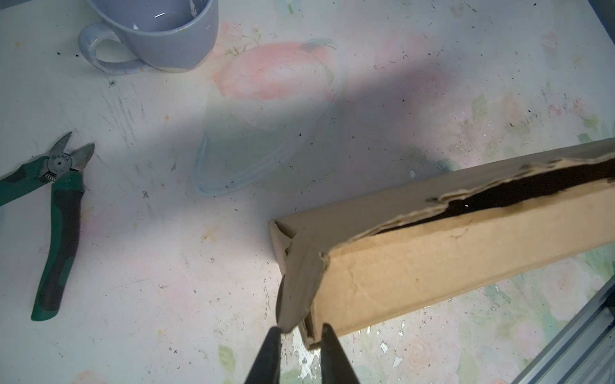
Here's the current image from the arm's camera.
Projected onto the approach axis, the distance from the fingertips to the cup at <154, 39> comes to 19 centimeters.
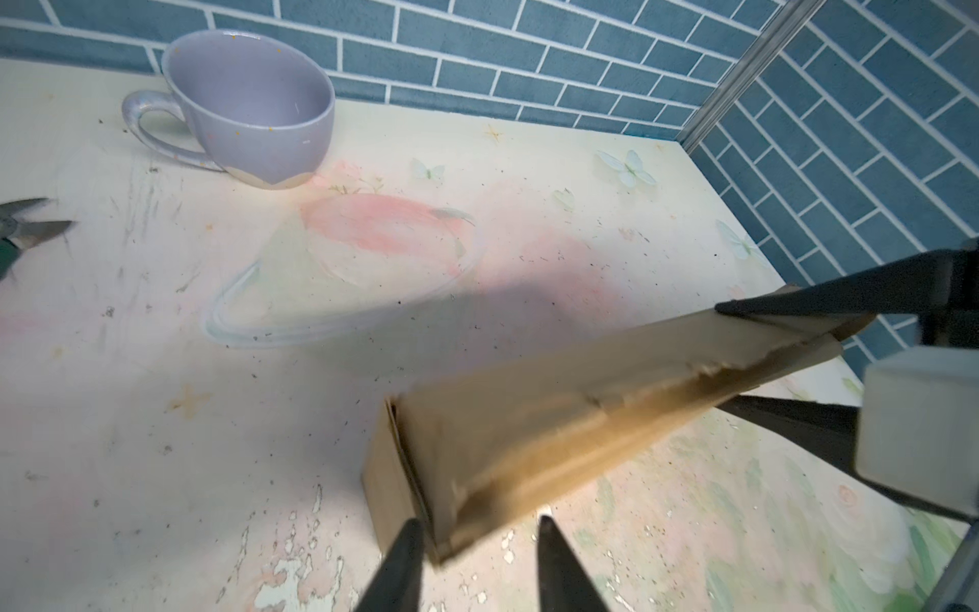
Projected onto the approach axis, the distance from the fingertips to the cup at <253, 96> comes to 32 centimeters.
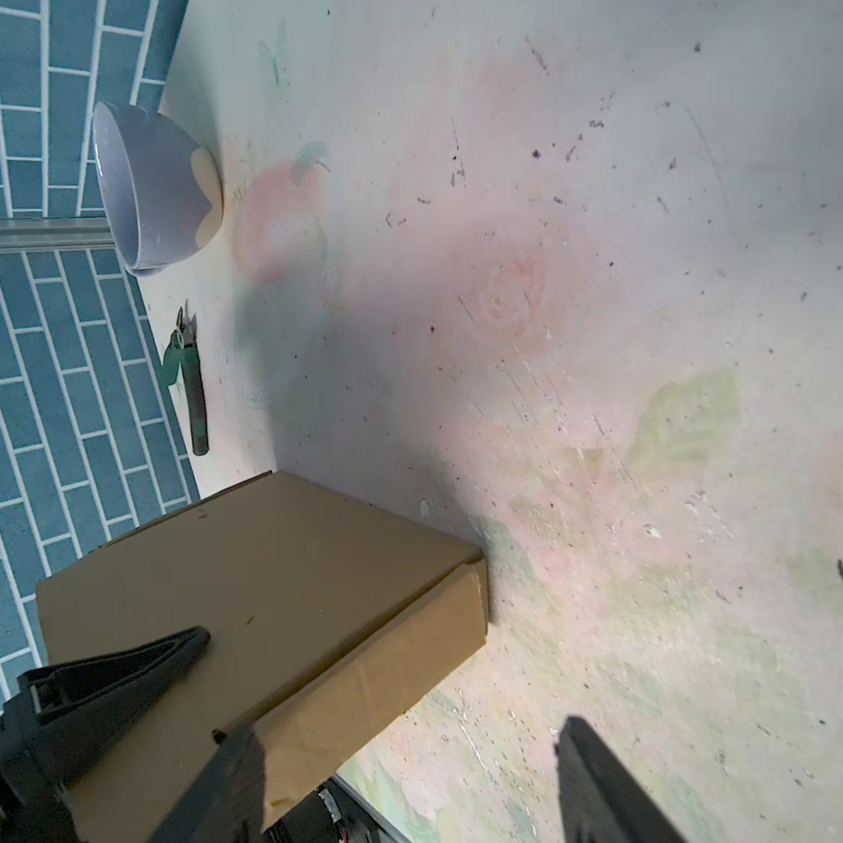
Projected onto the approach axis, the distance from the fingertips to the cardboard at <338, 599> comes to 15 centimeters.
